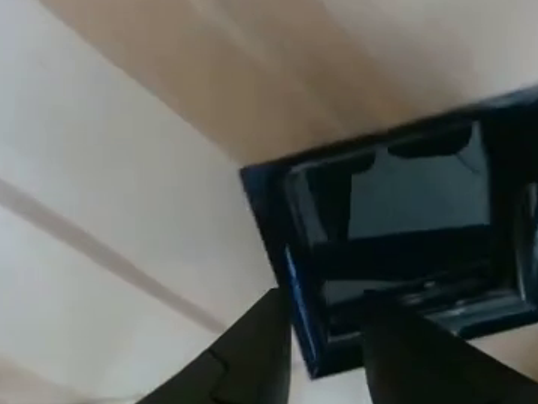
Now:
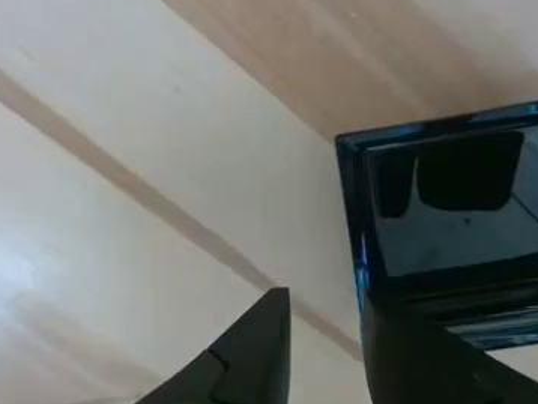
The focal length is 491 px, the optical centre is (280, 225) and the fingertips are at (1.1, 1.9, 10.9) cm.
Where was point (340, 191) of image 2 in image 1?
[249, 210]
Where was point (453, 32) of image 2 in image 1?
[362, 36]
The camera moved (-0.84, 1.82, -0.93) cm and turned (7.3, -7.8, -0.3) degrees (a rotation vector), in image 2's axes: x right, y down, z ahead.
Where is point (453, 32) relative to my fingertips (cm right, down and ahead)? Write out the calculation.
In image 1: (362, 36)
Lens distortion: small
Without the rotation = (362, 36) rotated by (-7.3, 7.8, 0.3) degrees = (429, 101)
Disparity in y = 101 - 32 = 69 px
Pixels from centre = 101 - 225 = -124 px
Depth = (focal length · move down - pixels from centre · move ahead) / disparity = (491 · 1.82 - (-124) · (-0.93)) / 69 = (893.62 - 115.32) / 69 = 778.3 / 69 = 11.3 cm
Right of the camera = (x - centre x) · depth / focal length = (453 - 280) · 11.3 / 491 = 4.0 cm
Down from the camera = (y - centre y) · depth / focal length = (32 - 225) · 11.3 / 491 = -4.4 cm
Offset = (right, down, depth) - fingertips = (4.0, -4.4, 11.3) - (1.1, 1.9, 10.9) = (2.9, -6.3, 0.4) cm
If I closed now, would that point be between the fingertips? no
